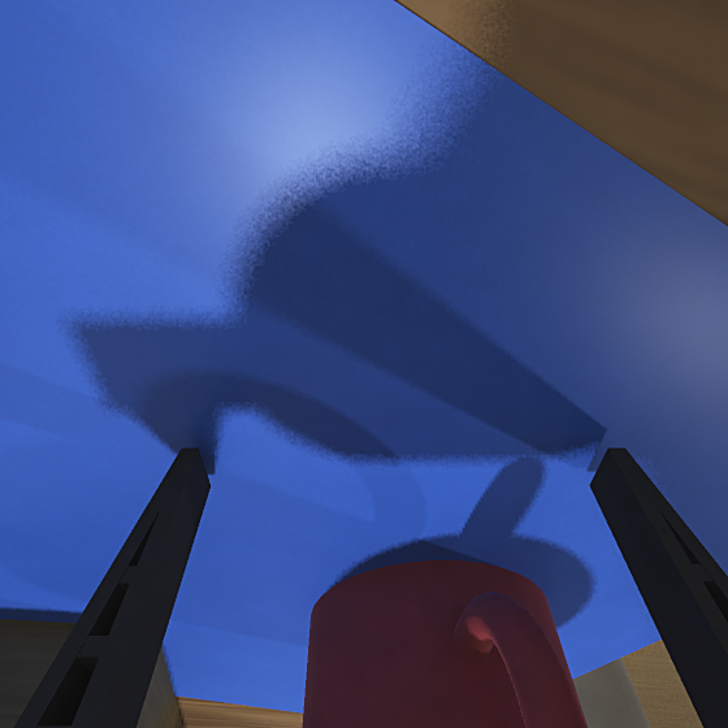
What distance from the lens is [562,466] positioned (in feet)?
0.353

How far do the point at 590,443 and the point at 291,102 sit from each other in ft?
0.300

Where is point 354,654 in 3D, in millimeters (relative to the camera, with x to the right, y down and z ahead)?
(-3, 79, 122)

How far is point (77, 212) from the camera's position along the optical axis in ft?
0.226

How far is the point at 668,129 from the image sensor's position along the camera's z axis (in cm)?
6.4

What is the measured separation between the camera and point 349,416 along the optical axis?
0.317ft

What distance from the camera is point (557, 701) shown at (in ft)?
0.253

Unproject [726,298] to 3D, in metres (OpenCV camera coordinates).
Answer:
(0.064, -0.012, 0.080)

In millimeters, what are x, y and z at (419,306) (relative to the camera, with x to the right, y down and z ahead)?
(10, -10, 80)

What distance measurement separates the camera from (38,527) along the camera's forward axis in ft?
0.397

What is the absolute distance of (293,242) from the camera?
7.2 centimetres

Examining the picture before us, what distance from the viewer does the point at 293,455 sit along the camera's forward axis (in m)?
0.104

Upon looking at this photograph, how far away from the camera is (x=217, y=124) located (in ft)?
0.202
